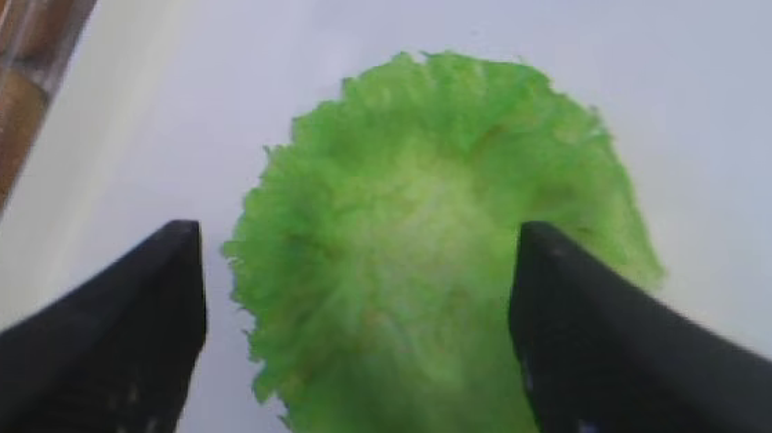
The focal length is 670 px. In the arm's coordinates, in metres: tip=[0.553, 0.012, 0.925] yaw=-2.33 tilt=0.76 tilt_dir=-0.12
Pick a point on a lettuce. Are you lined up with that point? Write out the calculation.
Lettuce: pixel (370, 251)
Spot straight below the gripper: (463, 274)
Gap right in the picture ≈ -0.023 m
Gap up in the picture ≈ 0.006 m
Picture right, in the arm's axes = (cos(yaw), sin(yaw)) = (cos(-2.33), sin(-2.33)) = (-0.688, -0.725)
Picture up, in the arm's axes = (-sin(yaw), cos(yaw)) = (0.725, -0.688)
Move = gap right × picture right + gap up × picture up = -0.023 × (-0.688, -0.725) + 0.006 × (0.725, -0.688) = (0.020, 0.013) m
Goal = tip + move = (0.553, 0.012) + (0.020, 0.013) = (0.573, 0.025) m
Distance to move = √(0.020² + 0.013²) = 0.024 m
Lined up (within 0.02 m)? 0.024 ≥ 0.02, so no
